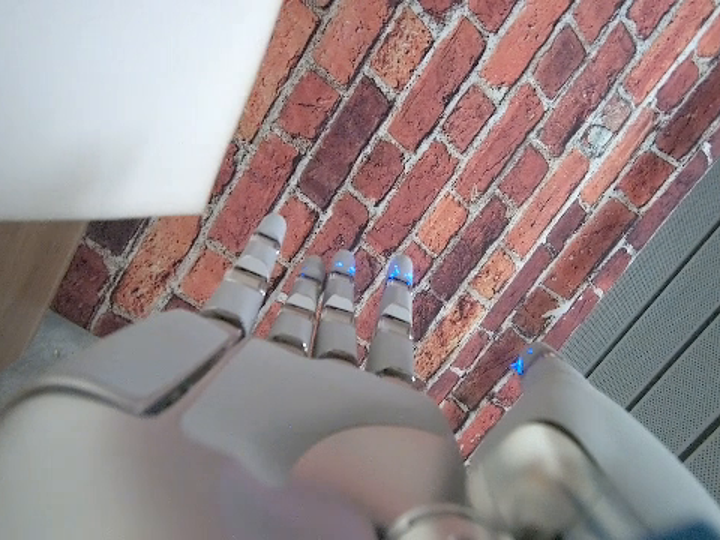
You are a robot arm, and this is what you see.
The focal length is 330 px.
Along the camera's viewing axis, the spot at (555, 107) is 0.540 meters out.
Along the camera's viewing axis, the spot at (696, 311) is 1.094 meters out.
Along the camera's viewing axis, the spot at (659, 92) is 0.563 meters out.
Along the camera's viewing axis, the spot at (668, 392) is 1.057 meters out.
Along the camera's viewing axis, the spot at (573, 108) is 0.545 meters out.
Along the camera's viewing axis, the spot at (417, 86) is 0.504 meters out.
